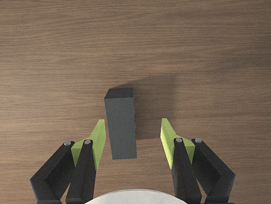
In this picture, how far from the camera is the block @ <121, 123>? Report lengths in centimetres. 20.1 centimeters.
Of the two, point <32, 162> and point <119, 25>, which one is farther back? Point <32, 162>.
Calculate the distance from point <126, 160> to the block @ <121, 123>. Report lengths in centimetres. 12.5 centimeters.
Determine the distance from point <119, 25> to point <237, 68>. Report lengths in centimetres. 19.4 centimeters.
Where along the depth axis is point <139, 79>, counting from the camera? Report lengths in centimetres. 22.5 centimeters.
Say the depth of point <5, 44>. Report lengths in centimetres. 20.1 centimeters.
